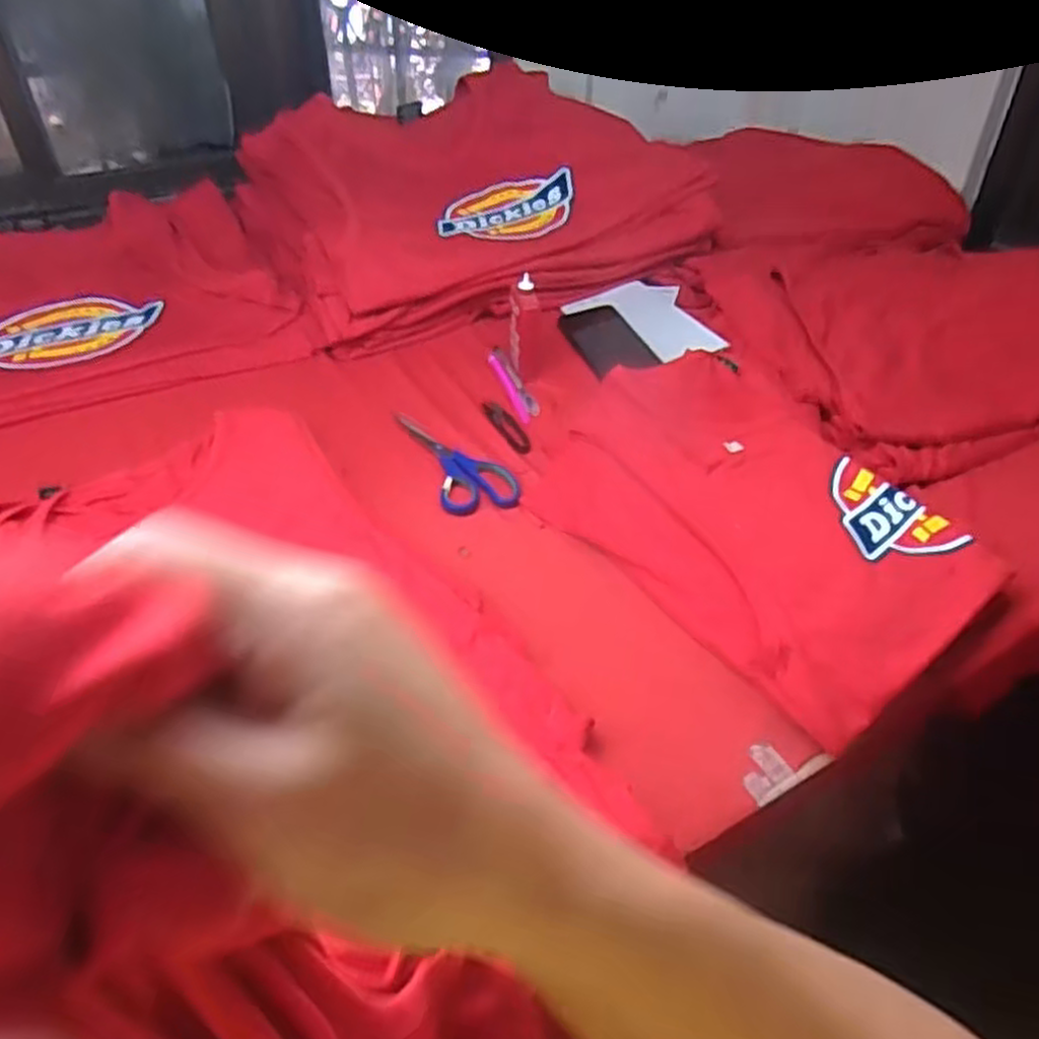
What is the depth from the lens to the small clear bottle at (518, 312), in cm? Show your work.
Edges: (524, 272), (521, 376)
True span parallel to the image plane ≈ 11.9 cm
Span in pixels = √((524 - 521)² + (376 - 272)²) = 104 px
Focal length ≈ 780 px
Depth = focal length × true span / span in pixels = 780 × 11.9 / 104 = 89.2 cm
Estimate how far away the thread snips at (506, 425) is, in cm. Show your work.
Edges: (486, 401), (529, 452)
True span parallel to the image plane ≈ 7.3 cm
Span in pixels = √((529 - 486)² + (452 - 401)²) = 67 px
Depth = focal length × true span / span in pixels = 780 × 7.3 / 67 = 85.0 cm
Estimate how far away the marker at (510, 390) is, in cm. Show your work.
Edges: (493, 350), (530, 420)
True span parallel to the image plane ≈ 9.2 cm
Span in pixels = √((530 - 493)² + (420 - 350)²) = 79 px
Depth = focal length × true span / span in pixels = 780 × 9.2 / 79 = 90.8 cm
